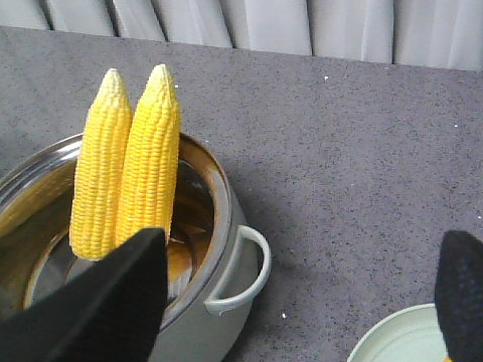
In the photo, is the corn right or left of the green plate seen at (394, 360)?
left

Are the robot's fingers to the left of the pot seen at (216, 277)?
nope

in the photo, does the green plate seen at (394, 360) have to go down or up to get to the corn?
up

